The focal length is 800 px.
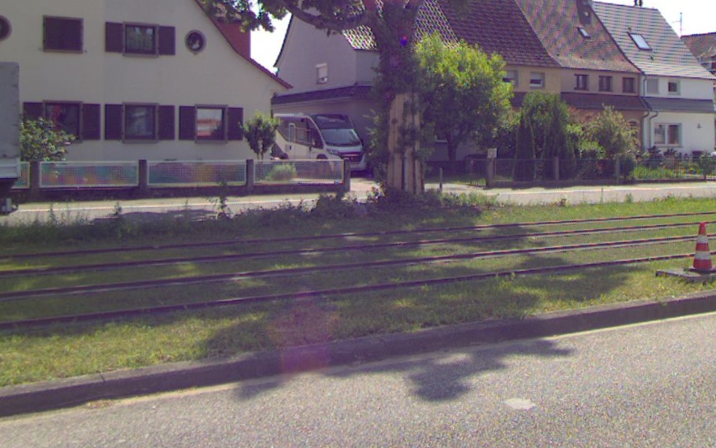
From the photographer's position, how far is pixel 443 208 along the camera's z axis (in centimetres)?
1607

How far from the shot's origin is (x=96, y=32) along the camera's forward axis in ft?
89.7

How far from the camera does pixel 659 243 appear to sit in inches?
465

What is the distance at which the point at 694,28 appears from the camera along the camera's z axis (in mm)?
59625

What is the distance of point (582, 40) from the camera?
151ft

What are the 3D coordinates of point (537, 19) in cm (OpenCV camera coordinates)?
(1054, -1153, 4565)

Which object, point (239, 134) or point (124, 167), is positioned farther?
point (239, 134)

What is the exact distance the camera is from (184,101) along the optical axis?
29.1m

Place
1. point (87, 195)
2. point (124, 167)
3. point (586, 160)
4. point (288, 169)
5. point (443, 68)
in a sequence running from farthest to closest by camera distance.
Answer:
point (443, 68)
point (586, 160)
point (288, 169)
point (124, 167)
point (87, 195)

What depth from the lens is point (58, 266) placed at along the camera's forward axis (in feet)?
32.4

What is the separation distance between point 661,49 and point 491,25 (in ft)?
43.8

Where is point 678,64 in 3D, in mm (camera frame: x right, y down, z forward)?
(19888, -9439, 48267)

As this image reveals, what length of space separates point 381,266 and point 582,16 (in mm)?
42394

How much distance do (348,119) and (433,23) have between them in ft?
27.0

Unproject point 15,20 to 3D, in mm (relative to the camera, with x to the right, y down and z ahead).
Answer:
(-11286, -6434, 26075)

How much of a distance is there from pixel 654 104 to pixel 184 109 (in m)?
30.2

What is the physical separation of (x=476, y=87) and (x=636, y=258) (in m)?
25.0

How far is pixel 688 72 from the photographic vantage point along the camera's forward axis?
159 ft

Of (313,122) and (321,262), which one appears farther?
(313,122)

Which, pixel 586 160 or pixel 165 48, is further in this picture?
pixel 586 160

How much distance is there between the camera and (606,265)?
949cm

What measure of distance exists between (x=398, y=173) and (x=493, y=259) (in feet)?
25.0

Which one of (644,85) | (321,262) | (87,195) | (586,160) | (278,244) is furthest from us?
(644,85)
